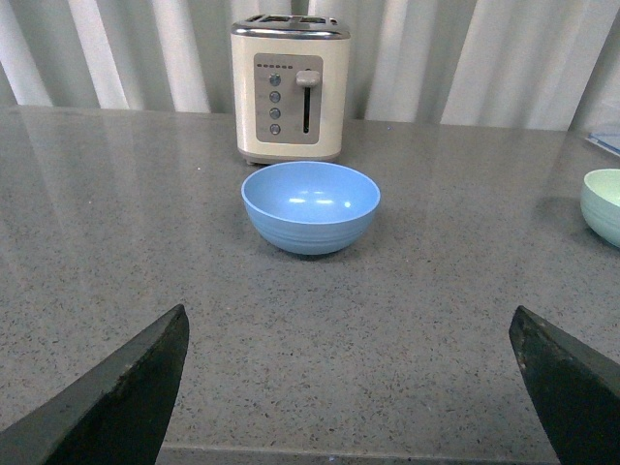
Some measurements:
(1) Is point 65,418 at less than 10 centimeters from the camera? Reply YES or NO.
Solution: YES
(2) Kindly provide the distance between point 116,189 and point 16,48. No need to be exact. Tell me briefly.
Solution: Around 49 centimeters, point to point.
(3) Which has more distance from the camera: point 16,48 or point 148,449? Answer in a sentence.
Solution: The farther one is point 16,48.
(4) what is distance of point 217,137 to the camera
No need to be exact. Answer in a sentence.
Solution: The depth is 68 centimeters.
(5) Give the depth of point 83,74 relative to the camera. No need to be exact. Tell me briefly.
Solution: About 77 centimeters from the camera.
